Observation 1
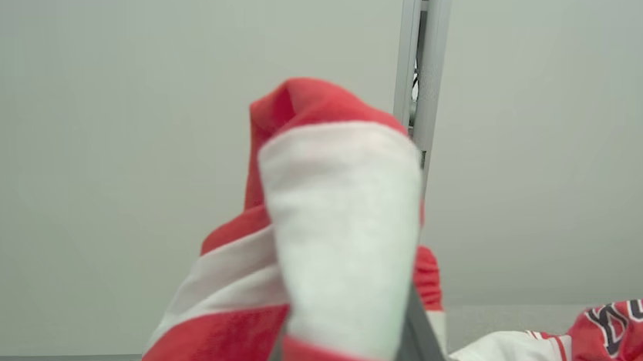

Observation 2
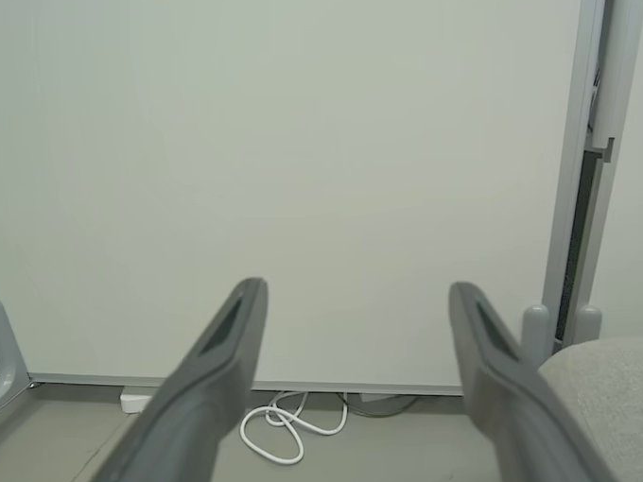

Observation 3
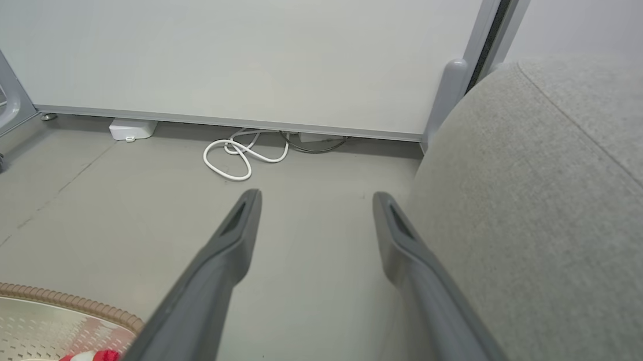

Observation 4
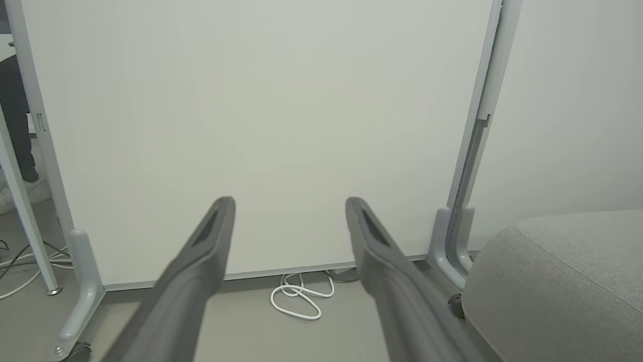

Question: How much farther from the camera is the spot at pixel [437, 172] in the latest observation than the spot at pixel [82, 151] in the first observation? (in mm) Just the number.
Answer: 174

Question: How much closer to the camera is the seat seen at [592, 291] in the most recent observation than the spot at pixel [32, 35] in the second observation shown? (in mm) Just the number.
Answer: 264

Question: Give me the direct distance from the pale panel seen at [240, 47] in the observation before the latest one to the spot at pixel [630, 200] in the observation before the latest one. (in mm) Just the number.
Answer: 563

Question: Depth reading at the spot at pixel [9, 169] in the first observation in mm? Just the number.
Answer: 654

